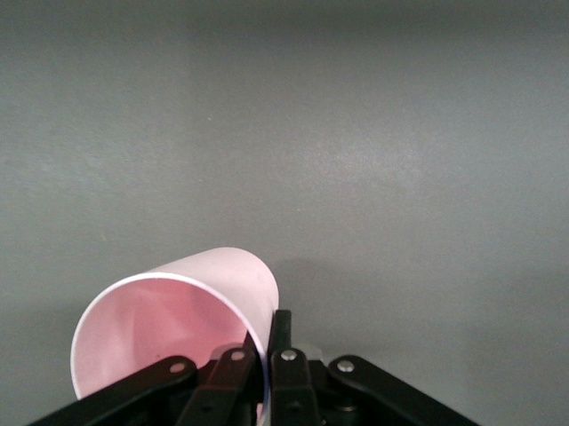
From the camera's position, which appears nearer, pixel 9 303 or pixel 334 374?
pixel 334 374

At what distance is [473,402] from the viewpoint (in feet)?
0.84

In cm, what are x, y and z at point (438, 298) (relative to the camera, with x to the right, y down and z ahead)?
(11.4, 6.4, 25.7)

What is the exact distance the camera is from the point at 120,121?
0.25 metres

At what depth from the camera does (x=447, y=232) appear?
0.853 feet

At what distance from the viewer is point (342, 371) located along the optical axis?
10.7 centimetres

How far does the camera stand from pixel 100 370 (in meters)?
0.14

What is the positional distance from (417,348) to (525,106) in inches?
8.14

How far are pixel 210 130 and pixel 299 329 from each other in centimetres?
16.1

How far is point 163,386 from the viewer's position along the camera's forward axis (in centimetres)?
10.2

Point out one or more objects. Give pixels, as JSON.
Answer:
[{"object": "cup", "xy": [208, 294]}]

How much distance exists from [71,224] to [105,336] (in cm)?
13.3

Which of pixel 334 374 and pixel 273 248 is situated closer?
pixel 334 374

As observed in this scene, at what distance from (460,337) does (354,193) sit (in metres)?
0.14

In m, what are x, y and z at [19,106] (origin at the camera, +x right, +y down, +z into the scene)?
(-0.195, -0.079, 0.248)

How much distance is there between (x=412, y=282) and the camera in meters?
0.26

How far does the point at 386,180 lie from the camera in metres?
0.26
